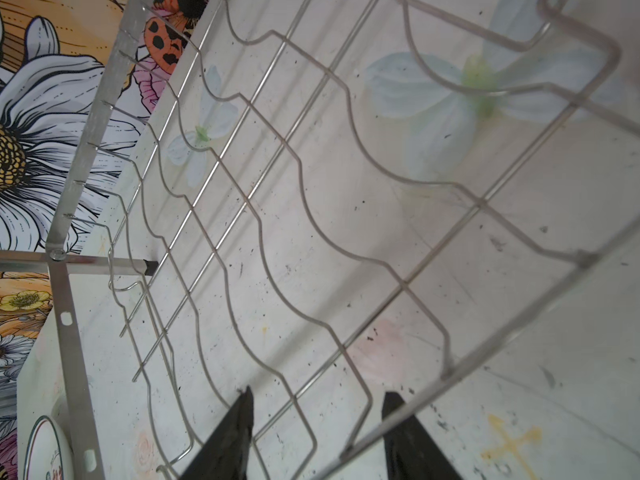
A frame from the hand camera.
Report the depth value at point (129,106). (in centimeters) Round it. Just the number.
34
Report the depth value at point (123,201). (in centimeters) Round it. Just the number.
36
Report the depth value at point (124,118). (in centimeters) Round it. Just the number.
35
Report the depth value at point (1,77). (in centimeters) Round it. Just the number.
27
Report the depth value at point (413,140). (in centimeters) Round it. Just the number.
15
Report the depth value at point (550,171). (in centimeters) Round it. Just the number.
12
